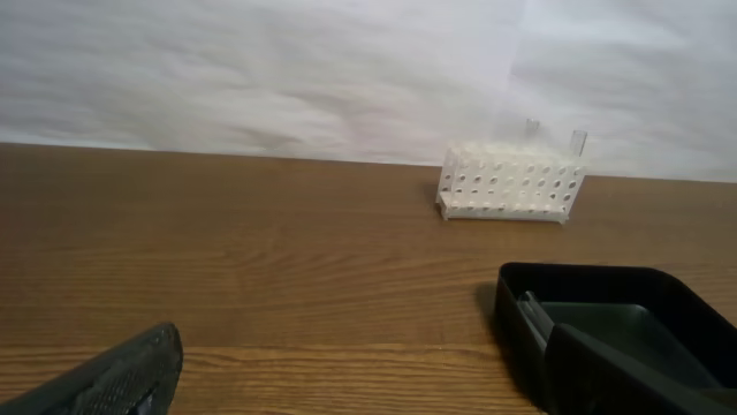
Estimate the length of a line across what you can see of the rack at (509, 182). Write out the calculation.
Physical span ≈ 18.8 cm
Edges: (440, 176), (584, 176)
Apparent span = 584 - 440 = 144 px
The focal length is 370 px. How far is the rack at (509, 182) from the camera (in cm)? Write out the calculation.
Distance from the camera = focal length * physical span / apparent span = 370 * 18.8 / 144 = 48.3 cm
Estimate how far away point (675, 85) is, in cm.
62.0
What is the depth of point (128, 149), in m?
0.606
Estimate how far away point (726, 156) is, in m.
0.698
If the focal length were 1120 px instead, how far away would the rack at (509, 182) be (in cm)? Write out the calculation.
Distance from the camera = focal length * physical span / apparent span = 1120 * 18.8 / 144 = 146.2 cm
